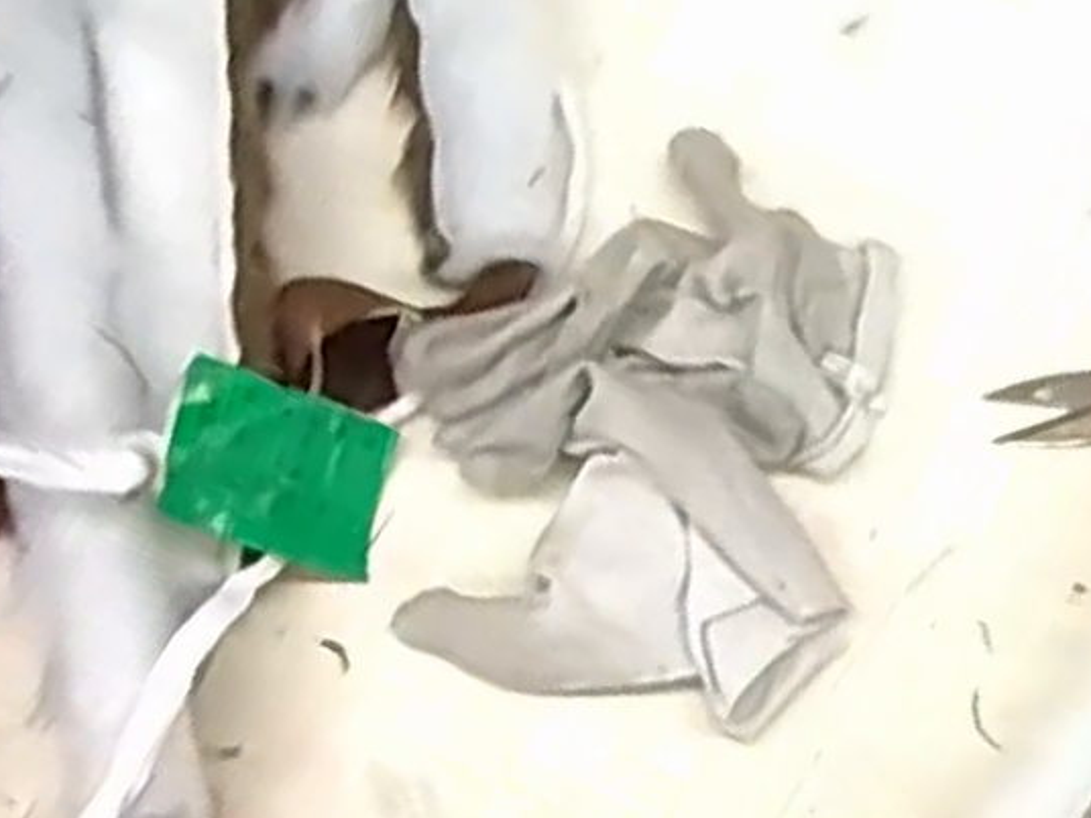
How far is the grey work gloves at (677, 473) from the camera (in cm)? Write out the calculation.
Edges: (719, 136), (719, 729)
Actual size: about 15.5 cm
Size in the image = 729 - 136 = 593 px
Focal length: about 1520 px
Distance from the camera = focal length * actual size / size in the image = 1520 * 15.5 / 593 = 39.7 cm
